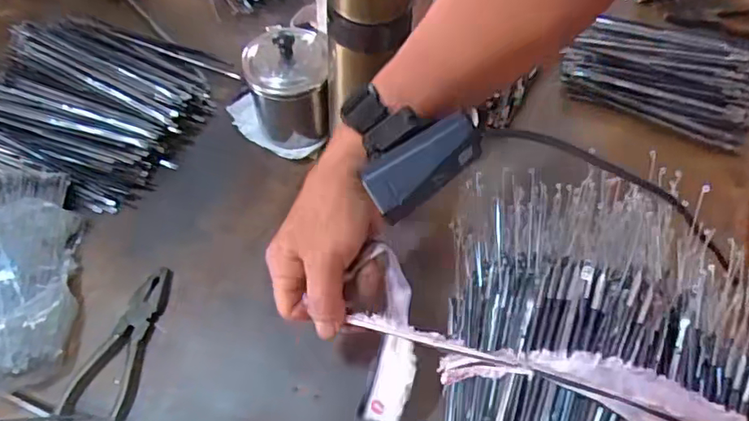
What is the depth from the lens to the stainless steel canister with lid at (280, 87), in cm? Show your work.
Edge pixels: (287, 26), (287, 148)
Actual size across the view ≈ 11.8 cm
Size in pixels = 148 - 26 = 122 px
Focal length ≈ 560 px
Depth = focal length · actual size / size in pixels = 560 · 11.8 / 122 = 54.2 cm
